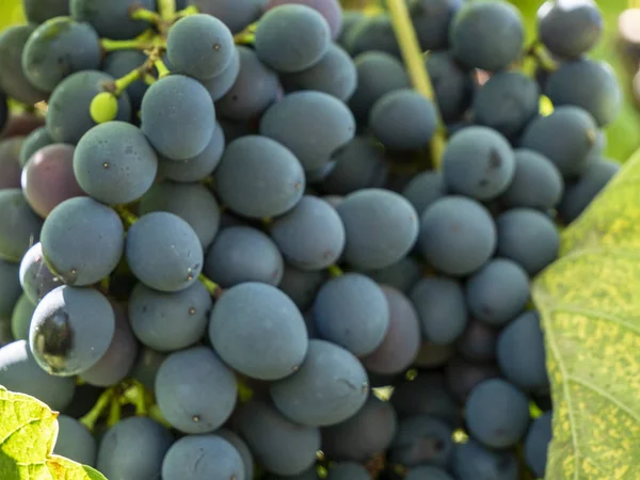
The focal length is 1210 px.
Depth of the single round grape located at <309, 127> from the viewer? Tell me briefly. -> Approximately 212 mm.
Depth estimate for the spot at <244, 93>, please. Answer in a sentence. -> It's about 212 mm away.
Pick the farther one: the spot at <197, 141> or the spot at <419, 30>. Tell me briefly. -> Looks like the spot at <419, 30>.
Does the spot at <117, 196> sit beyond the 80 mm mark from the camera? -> yes
